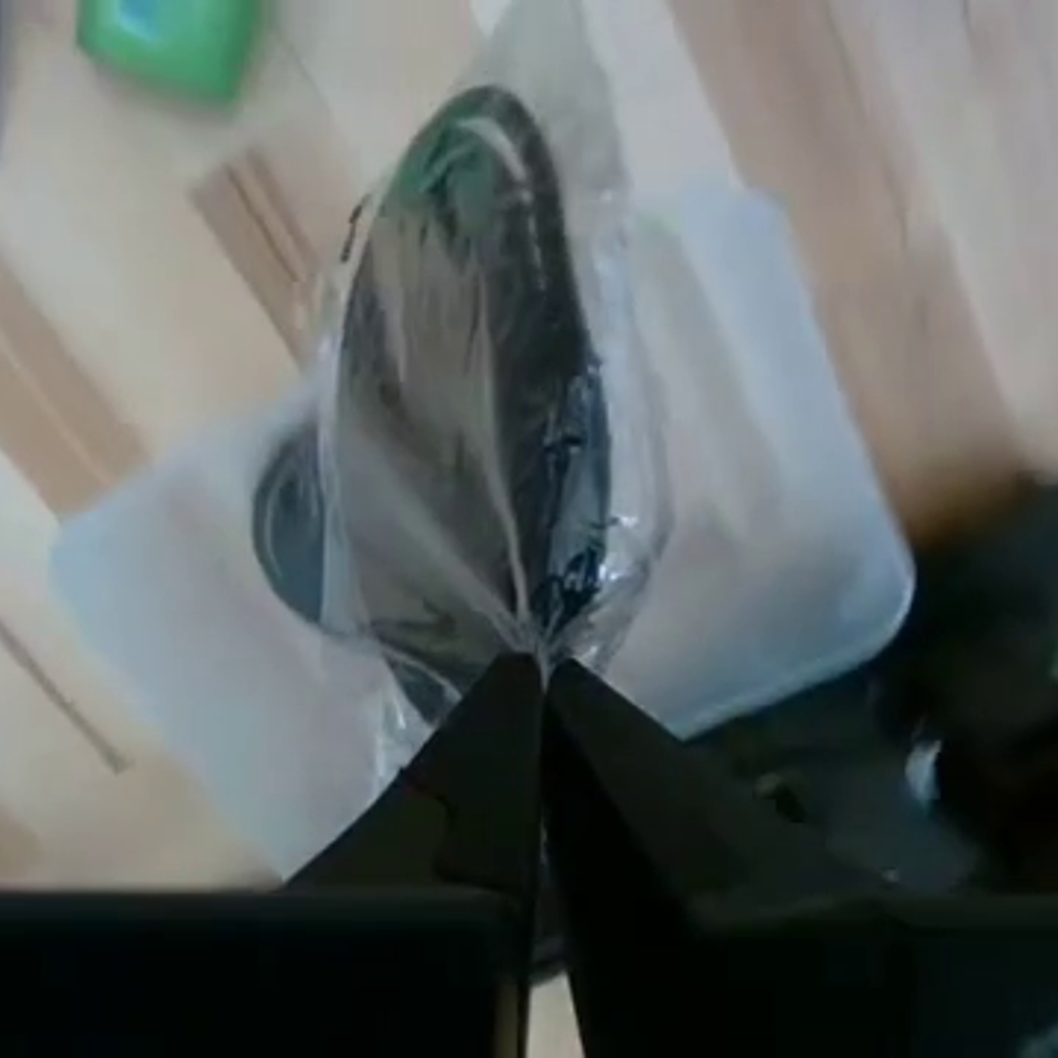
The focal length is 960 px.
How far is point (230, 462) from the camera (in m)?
0.29
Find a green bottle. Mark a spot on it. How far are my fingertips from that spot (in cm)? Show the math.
Where the fingertips would meet: at (544, 704), depth ≈ 10.9 cm
Green bottle: at (174, 42), depth ≈ 21.9 cm
Ahead = object depth - fingertip depth = 21.9 - 10.9 = 11.0 cm
Right of the fingertips ≈ -7.4 cm
Down from the fingertips ≈ -13.3 cm
Total distance = √(ahead² + right² + down²) = √(11.0² + (-7.4)² + (-13.3)²) = 18.8 cm
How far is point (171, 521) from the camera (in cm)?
29.4
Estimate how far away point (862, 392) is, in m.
0.28
